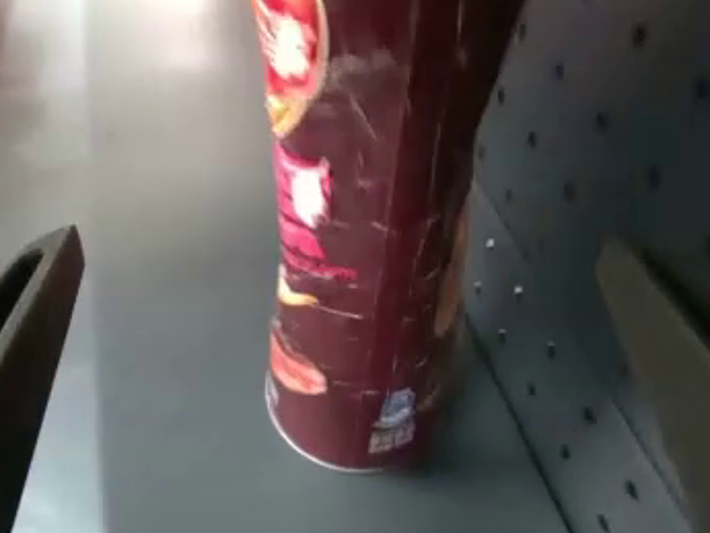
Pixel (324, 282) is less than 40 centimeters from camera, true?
yep
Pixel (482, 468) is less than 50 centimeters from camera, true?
yep
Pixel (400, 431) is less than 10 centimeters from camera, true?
nope
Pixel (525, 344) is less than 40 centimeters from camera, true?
yep
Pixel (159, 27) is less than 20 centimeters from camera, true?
nope
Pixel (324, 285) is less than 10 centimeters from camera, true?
nope
